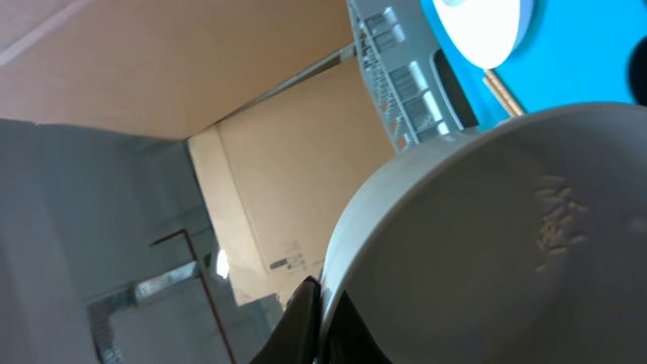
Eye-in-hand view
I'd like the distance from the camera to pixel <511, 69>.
It's 13.6 in away.
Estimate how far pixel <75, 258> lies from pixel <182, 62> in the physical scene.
Around 114.8 in.
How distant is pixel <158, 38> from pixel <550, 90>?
Just about 23.6 in.
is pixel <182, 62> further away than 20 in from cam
Yes.
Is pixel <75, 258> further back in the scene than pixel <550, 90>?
Yes.
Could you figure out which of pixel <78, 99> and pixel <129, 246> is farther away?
Farther: pixel <129, 246>
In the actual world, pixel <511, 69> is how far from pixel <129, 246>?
Close to 139.8 in.
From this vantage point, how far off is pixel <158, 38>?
Roughly 22.9 in from the viewpoint.
